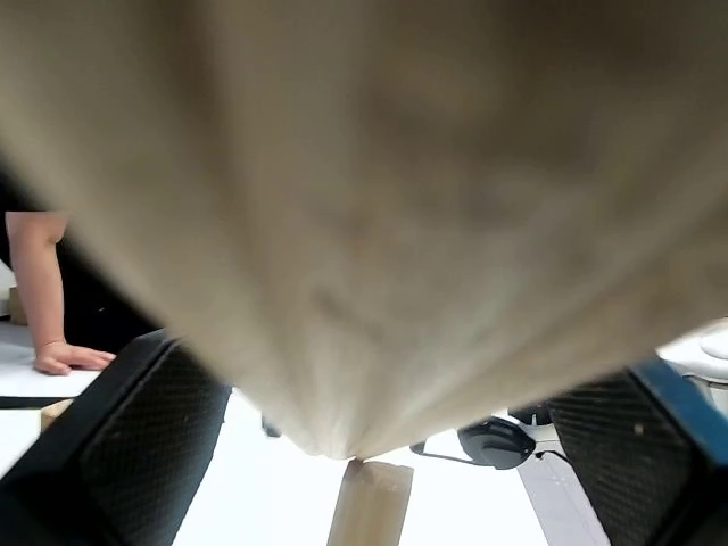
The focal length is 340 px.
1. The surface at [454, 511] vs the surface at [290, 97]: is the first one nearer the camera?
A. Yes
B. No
B.
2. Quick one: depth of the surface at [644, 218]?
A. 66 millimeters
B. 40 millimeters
A.
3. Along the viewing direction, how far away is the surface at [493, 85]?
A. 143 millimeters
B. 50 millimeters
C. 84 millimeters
C.
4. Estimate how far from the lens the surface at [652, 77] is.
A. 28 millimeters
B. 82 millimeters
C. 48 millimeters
B.
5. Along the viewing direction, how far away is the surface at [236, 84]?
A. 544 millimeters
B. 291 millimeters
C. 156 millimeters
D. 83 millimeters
D.
